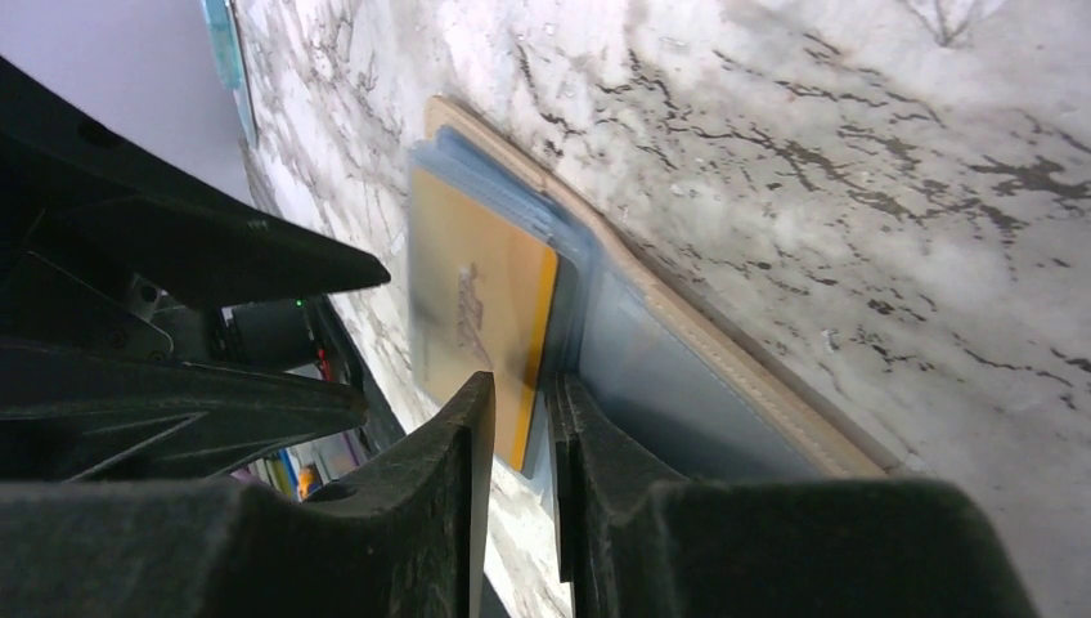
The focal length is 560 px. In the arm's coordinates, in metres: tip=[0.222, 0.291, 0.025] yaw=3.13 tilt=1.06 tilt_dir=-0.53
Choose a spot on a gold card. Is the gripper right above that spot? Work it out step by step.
Gold card: at (483, 267)
Spot straight below the gripper: (529, 379)
Offset right in the image ~ -0.016 m
Offset up in the image ~ 0.028 m
Image right, in the arm's axes = (cos(yaw), sin(yaw)) = (cos(3.13), sin(3.13)) = (-1.000, 0.012)
Image up, in the arm's axes = (-sin(yaw), cos(yaw)) = (-0.012, -1.000)
Move = offset right * image right + offset up * image up = -0.016 * (-1.000, 0.012) + 0.028 * (-0.012, -1.000) = (0.016, -0.028) m
New position = tip + move = (0.222, 0.291) + (0.016, -0.028) = (0.238, 0.263) m
Length of the move = sqrt(0.016**2 + (-0.028)**2) = 0.032 m
Lined up (within 0.02 m)? 0.032 >= 0.02, so no
